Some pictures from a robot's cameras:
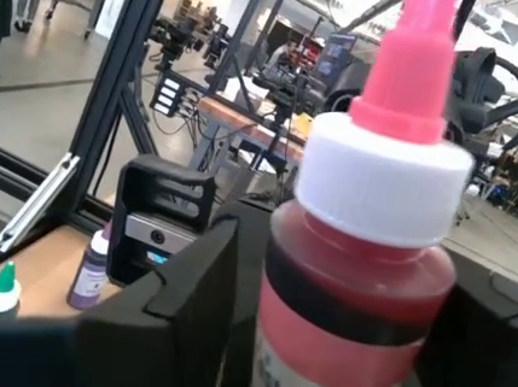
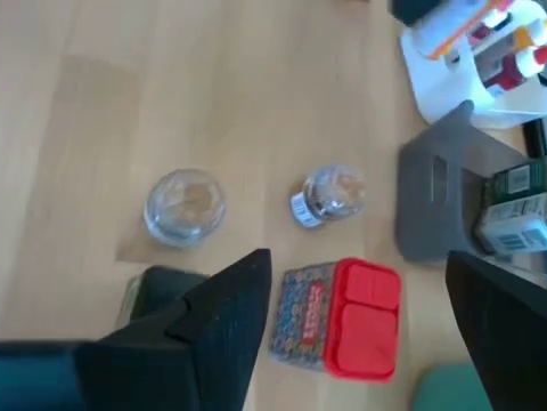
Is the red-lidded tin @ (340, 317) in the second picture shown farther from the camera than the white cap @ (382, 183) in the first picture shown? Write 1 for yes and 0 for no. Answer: 1
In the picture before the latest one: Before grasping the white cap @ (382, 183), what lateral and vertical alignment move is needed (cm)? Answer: Right by 0.7 centimetres, up by 3.1 centimetres
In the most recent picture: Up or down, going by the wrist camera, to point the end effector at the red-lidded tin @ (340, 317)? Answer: Down
